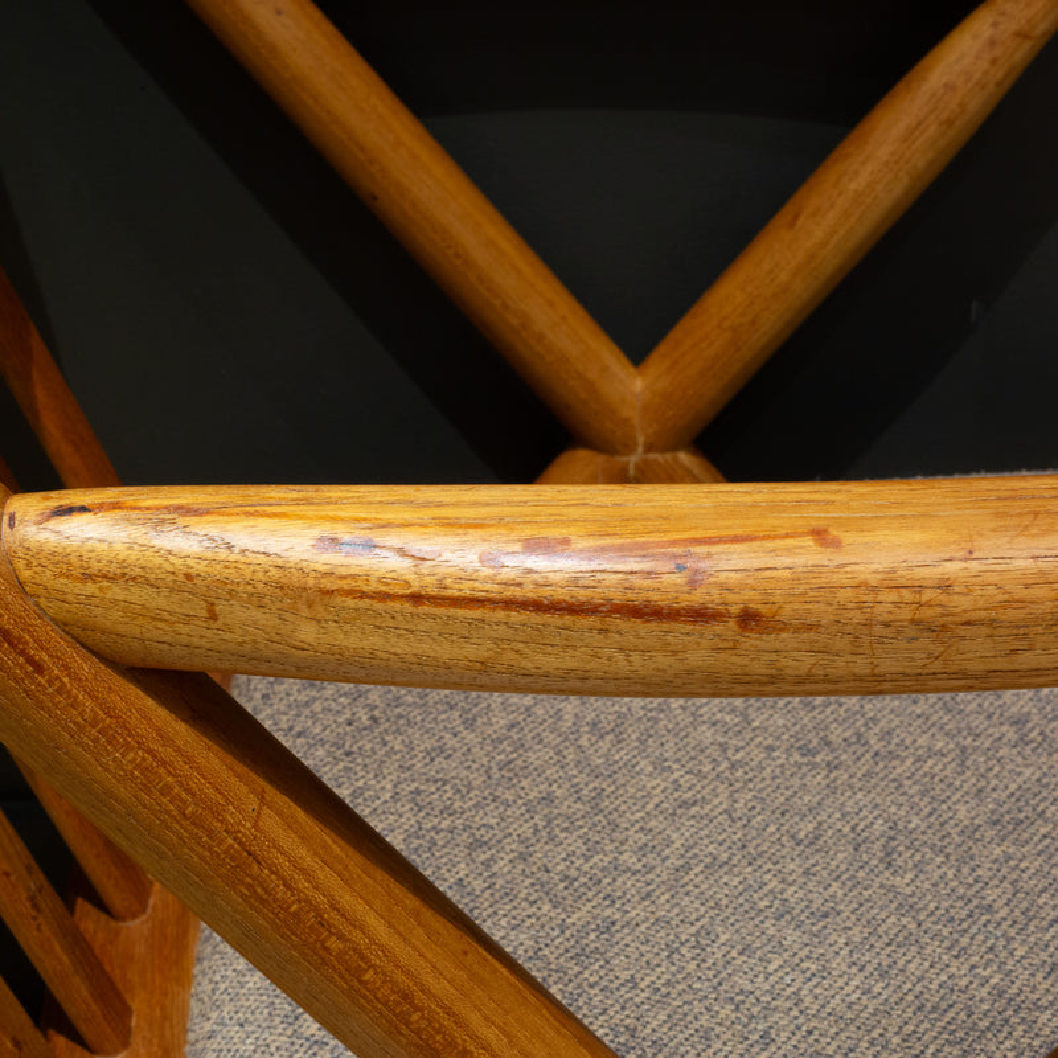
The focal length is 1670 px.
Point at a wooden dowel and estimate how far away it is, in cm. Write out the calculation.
Position in the image: (95, 854)
Endpoints: (19, 761), (143, 913)
Size in pixels = √((143 - 19)² + (913 - 761)²) = 196 px
Actual size ≈ 8.5 cm
Distance from the camera = focal length × actual size / size in pixels = 1670 × 8.5 / 196 = 72.4 cm
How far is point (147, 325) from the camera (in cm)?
91.7
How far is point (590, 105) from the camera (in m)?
0.90
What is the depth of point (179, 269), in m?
0.91
